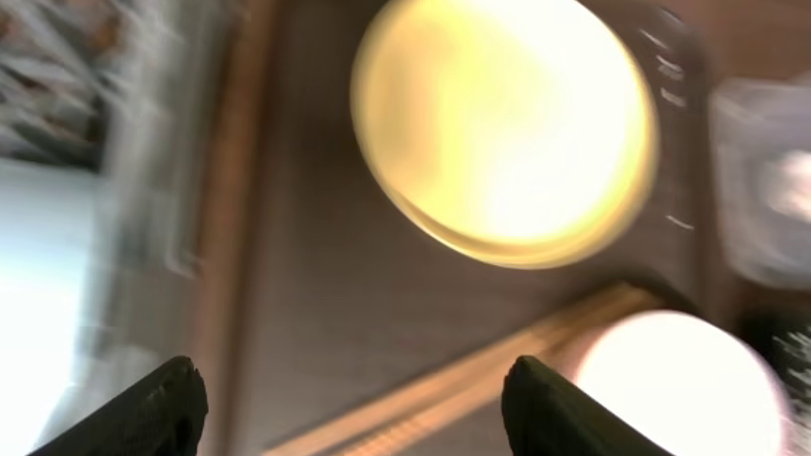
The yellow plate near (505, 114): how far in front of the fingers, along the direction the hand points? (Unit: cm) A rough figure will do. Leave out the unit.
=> 23
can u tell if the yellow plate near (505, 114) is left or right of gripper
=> right
